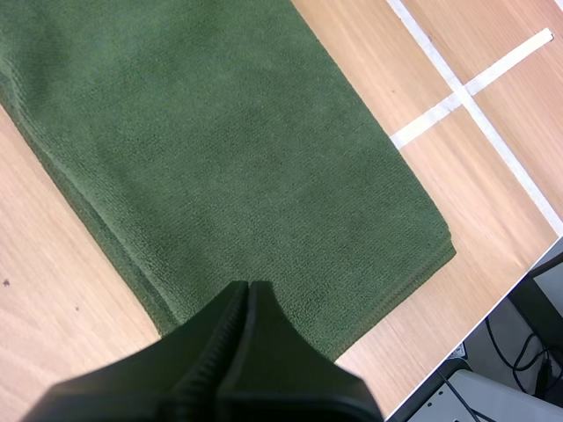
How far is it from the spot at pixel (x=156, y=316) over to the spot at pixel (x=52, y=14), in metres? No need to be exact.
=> About 0.20 metres apart.
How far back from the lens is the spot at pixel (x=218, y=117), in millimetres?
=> Close to 231 millimetres.
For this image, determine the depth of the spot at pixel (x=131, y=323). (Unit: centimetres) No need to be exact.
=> About 20 centimetres.
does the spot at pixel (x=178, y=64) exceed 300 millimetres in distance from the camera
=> No.
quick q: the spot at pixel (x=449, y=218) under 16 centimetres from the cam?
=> No.
